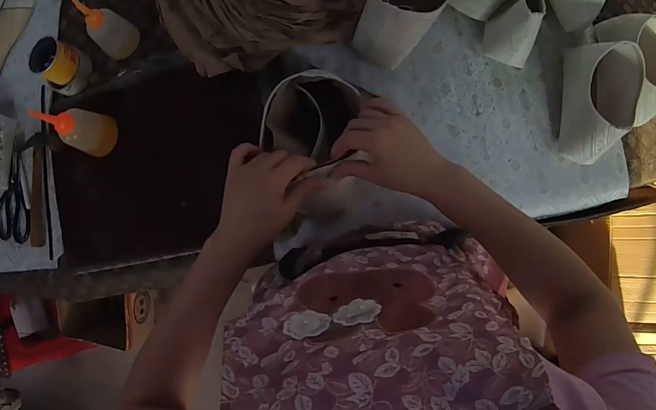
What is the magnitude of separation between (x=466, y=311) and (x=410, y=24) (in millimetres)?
366

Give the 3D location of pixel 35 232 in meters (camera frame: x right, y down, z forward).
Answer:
(-0.535, 0.056, 0.587)

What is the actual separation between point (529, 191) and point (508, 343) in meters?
0.438

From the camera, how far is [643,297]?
2.626 feet

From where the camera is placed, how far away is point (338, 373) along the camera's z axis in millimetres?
229

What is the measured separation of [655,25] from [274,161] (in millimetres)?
757

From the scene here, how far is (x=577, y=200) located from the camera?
1.998 ft

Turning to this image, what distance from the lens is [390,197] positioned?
1.904 ft

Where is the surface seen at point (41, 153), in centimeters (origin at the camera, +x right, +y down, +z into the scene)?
(-51.9, -8.8, 58.2)

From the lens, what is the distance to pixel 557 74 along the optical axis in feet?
1.980

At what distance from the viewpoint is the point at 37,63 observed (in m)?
0.486

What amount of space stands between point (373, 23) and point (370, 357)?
1.359 ft

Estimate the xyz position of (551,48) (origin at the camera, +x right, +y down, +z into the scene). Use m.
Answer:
(0.413, -0.280, 0.603)

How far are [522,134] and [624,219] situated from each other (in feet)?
1.744

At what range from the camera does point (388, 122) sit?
41.0 centimetres

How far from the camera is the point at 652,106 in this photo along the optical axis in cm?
49.7

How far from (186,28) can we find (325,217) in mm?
366

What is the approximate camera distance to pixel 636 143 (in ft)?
2.000
